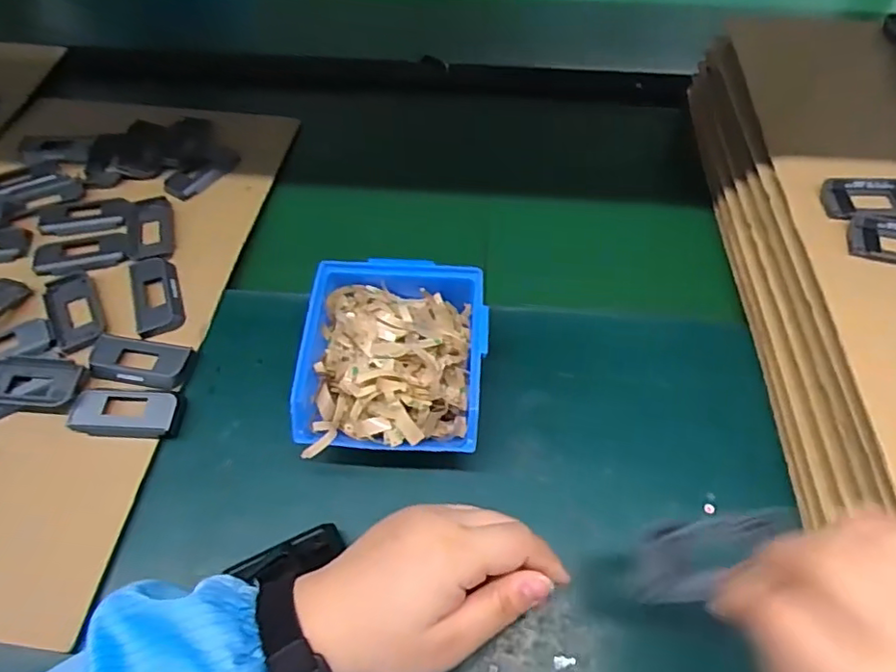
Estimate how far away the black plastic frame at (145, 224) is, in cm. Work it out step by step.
Edges: (150, 198), (150, 258)
Real span ≈ 5.2 cm
Span in pixels = 258 - 198 = 60 px
Focal length ≈ 590 px
Depth = focal length · real span / span in pixels = 590 · 5.2 / 60 = 51.1 cm
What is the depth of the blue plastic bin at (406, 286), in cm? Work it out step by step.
Edges: (297, 354), (487, 352)
Real span ≈ 13.7 cm
Span in pixels = √((487 - 297)² + (354 - 352)²) = 190 px
Depth = focal length · real span / span in pixels = 590 · 13.7 / 190 = 42.5 cm
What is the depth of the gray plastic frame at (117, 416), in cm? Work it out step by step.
Edges: (68, 412), (179, 416)
Real span ≈ 8.0 cm
Span in pixels = √((179 - 68)² + (416 - 412)²) = 111 px
Depth = focal length · real span / span in pixels = 590 · 8.0 / 111 = 42.5 cm
